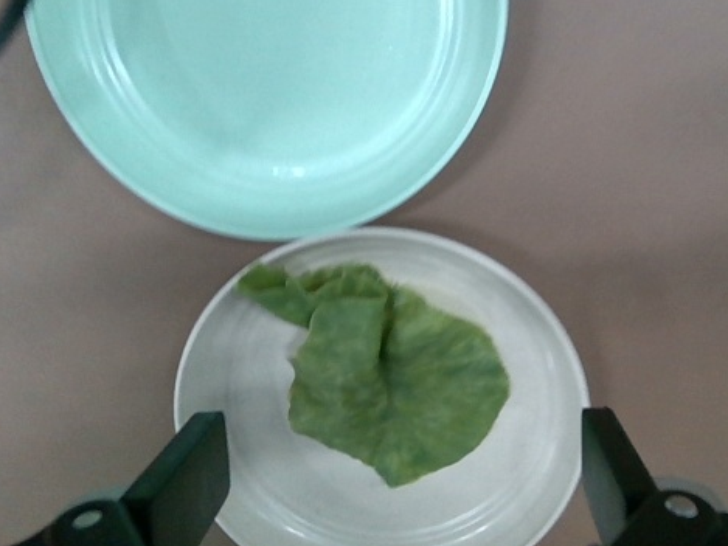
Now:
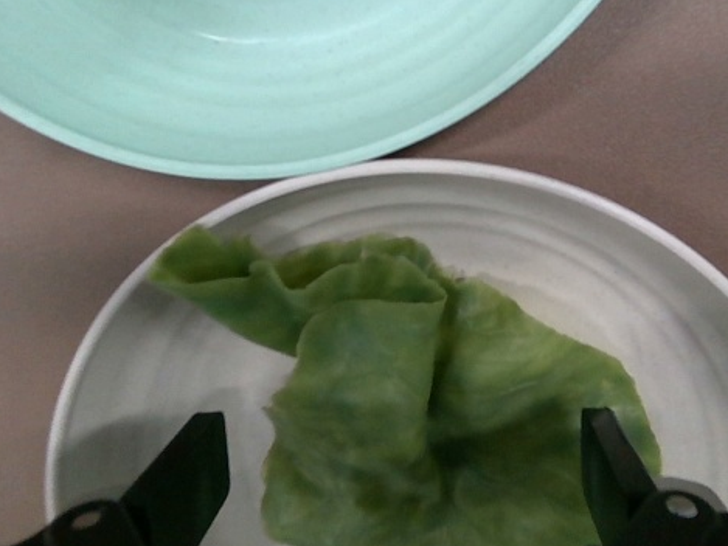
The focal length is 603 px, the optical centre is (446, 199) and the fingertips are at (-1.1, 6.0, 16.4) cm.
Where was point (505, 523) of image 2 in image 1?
[422, 417]
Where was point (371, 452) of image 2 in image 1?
[350, 377]
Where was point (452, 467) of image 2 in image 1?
[393, 386]
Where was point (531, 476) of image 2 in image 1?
[435, 390]
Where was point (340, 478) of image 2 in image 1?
[333, 393]
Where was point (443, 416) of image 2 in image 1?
[387, 358]
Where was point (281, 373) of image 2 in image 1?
[301, 337]
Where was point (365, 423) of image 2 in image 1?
[346, 362]
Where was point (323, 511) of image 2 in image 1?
[324, 412]
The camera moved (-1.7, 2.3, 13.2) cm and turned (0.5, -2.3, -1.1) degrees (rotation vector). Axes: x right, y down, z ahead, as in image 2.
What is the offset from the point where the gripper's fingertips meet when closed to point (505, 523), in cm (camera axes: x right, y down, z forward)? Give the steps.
In image 1: (422, 417)
Lens distortion: small
With the camera's turn undone = (422, 417) rotated by (-0.5, 2.3, 1.1) degrees = (442, 422)
Parallax in y = 422 − 523 = -101 px
Pixels from centre = 422 − 199 = 223 px
Depth = (focal length × move down − pixels from centre × move ahead) / parallax = (603 × 2.3 − 223 × 13.2) / (-101) = (1386.9 − 2943.6) / (-101) = -1556.7 / (-101) = 15.4 cm
Right of the camera = (x − centre x) × depth / focal length = (505 − 446) × 15.4 / 603 = 1.5 cm
Down from the camera = (y − centre y) × depth / focal length = (523 − 199) × 15.4 / 603 = 8.3 cm
From the fingertips = (right, down, depth) − fingertips = (1.5, 8.3, 15.4) − (-1.1, 6.0, 16.4) = (2.6, 2.3, -1.0) cm
Is that point where the fingertips would close? no
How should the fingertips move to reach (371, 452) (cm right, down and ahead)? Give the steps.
In image 1: (350, 377)
Lens distortion: small
With the camera's turn undone = (350, 377) rotated by (-0.5, 2.3, 1.1) degrees = (371, 380)
Parallax in y = 380 − 452 = -72 px
Pixels from centre = 380 − 199 = 181 px
Depth = (focal length × move down − pixels from centre × move ahead) / parallax = (603 × 2.3 − 181 × 13.2) / (-72) = (1386.9 − 2389.2) / (-72) = -1002.3 / (-72) = 13.9 cm
Right of the camera = (x − centre x) × depth / focal length = (371 − 446) × 13.9 / 603 = -1.7 cm
Down from the camera = (y − centre y) × depth / focal length = (452 − 199) × 13.9 / 603 = 5.8 cm
From the fingertips = (right, down, depth) − fingertips = (-1.7, 5.8, 13.9) − (-1.1, 6.0, 16.4) = (-0.6, -0.2, -2.5) cm
Is that point where the fingertips would close? yes
